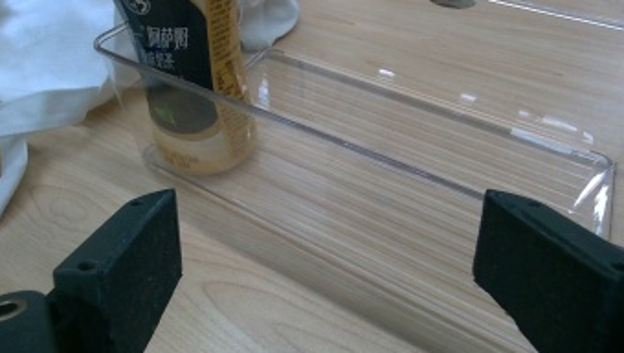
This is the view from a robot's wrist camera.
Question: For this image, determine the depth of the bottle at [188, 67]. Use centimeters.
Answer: 18.2 centimeters

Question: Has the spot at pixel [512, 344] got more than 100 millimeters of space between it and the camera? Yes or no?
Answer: yes

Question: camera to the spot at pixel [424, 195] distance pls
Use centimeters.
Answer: 23.1 centimeters

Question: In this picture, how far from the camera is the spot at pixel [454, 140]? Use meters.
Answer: 0.265 meters

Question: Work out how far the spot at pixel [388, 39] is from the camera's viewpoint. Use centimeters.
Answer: 35.3 centimeters

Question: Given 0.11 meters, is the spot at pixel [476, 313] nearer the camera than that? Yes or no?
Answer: no

